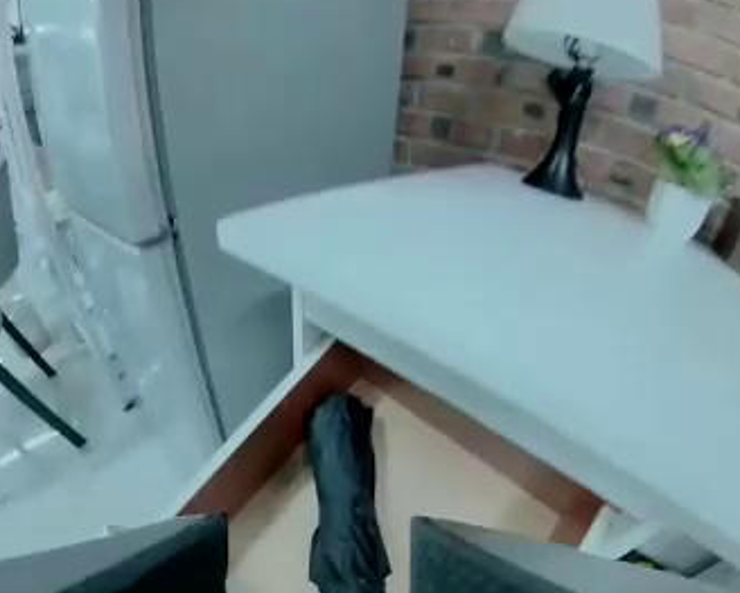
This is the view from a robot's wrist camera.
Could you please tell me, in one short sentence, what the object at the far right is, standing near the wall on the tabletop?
It is a small potted plant in a white pot.
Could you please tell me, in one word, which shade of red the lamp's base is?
Black.
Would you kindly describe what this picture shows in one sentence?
A gripper is reaching toward a dark, folded umbrella-like object in an open drawer under a white tabletop, with a lamp and a plant by a brick wall and a large grey appliance nearby.
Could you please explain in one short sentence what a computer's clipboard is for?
It temporarily holds copied or cut content so that you can paste it elsewhere.
Camera-to-surface at (201, 55) range? Round it.
0.32 metres
